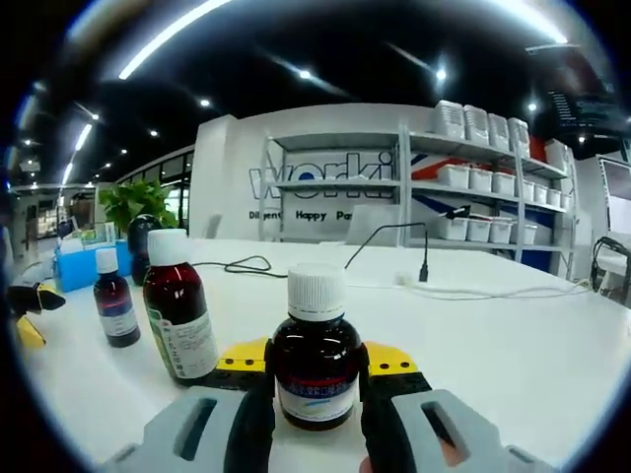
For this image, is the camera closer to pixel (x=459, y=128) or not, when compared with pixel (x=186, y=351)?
No.
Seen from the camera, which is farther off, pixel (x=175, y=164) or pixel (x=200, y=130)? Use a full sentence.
Between pixel (x=175, y=164) and pixel (x=200, y=130), the object deeper in the scene is pixel (x=175, y=164).
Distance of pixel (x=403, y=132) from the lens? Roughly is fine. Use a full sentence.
In this image, the depth of pixel (x=403, y=132) is roughly 177 cm.
